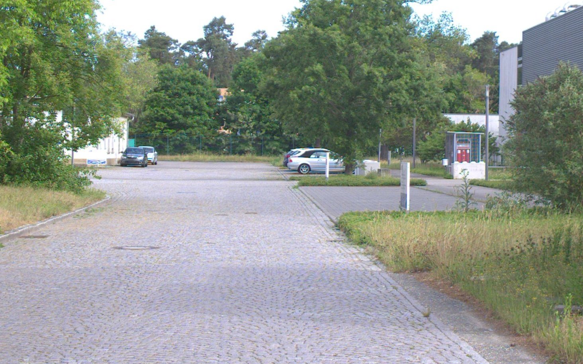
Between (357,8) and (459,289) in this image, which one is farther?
(357,8)

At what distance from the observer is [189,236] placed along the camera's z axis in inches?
905

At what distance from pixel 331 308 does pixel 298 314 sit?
0.53 meters

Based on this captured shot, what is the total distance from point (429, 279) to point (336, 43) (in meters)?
48.8

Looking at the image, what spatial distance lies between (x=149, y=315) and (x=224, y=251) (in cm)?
783

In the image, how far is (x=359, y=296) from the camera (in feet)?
44.9

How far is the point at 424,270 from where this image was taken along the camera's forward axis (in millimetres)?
16631

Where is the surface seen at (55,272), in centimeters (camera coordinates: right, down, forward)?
(-285, 109, 1647)

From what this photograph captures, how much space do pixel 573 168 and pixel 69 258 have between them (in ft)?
39.2

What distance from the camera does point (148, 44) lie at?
36.3m

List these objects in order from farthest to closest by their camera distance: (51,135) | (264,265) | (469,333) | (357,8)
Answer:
(357,8) > (51,135) > (264,265) > (469,333)

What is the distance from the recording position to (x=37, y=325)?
11565 millimetres

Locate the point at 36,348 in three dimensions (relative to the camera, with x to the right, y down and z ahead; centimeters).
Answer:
(-190, 123, 1013)

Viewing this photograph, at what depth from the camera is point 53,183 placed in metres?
36.7

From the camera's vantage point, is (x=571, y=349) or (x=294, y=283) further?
(x=294, y=283)

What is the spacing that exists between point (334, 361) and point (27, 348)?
2.38 meters

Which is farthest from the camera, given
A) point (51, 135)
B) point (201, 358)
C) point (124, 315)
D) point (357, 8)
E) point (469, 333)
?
point (357, 8)

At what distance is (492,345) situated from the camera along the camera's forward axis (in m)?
10.5

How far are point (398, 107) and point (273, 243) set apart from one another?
142ft

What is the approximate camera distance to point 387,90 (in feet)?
207

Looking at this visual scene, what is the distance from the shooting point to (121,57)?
121ft

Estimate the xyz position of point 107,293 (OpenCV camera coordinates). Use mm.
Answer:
(-1866, 1124, 13828)

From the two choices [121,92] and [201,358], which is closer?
[201,358]
